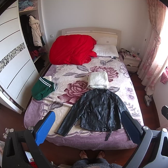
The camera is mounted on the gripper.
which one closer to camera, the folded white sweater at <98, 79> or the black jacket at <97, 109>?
the black jacket
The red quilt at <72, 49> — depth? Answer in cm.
136.7 cm
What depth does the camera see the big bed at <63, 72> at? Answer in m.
1.250 m
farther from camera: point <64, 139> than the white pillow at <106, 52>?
no
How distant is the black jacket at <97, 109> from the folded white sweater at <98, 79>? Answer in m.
0.383 m
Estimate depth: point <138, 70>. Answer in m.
1.764 m
